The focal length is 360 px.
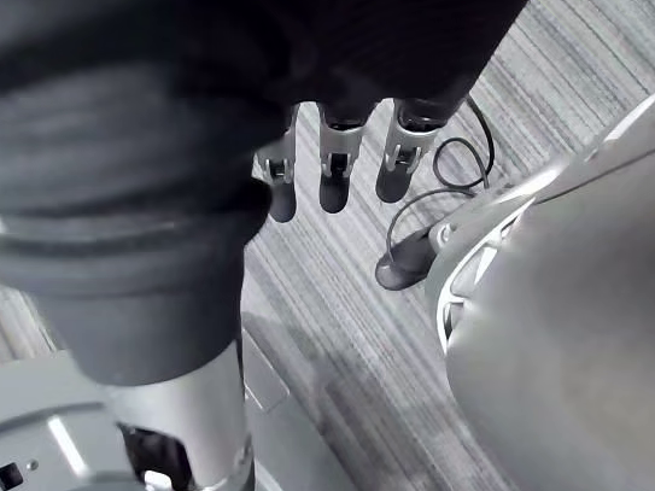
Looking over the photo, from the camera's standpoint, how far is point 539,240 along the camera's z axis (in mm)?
73

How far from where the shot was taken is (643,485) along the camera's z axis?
0.073 m

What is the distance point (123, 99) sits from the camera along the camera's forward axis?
4.1 cm

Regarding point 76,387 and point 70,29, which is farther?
point 76,387

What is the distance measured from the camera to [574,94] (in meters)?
0.508

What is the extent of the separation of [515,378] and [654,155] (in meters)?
0.058

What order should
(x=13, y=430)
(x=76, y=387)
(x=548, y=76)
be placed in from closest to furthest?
1. (x=13, y=430)
2. (x=76, y=387)
3. (x=548, y=76)

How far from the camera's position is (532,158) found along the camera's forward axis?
523 mm

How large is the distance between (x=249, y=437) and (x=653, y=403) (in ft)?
0.244

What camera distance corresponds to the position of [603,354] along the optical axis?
0.190 ft

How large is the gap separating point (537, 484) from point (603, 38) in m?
0.618

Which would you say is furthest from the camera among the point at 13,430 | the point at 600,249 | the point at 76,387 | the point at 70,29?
the point at 76,387

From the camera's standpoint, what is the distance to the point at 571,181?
0.361ft

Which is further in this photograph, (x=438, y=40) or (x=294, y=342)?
(x=294, y=342)

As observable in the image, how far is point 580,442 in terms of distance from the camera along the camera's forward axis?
84mm

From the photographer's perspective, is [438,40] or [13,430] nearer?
[438,40]

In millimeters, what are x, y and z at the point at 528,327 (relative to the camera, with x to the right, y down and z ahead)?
(38, 15, 69)

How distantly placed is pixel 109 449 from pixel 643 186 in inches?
16.41

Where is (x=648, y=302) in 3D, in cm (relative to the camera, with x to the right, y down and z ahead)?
(4.8, 0.8, 5.5)

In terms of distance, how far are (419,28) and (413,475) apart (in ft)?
2.103

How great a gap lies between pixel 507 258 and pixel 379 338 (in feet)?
1.700

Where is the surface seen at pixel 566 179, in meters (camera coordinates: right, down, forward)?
(0.075, -0.021, 0.116)

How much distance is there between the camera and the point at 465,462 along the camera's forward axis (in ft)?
1.767
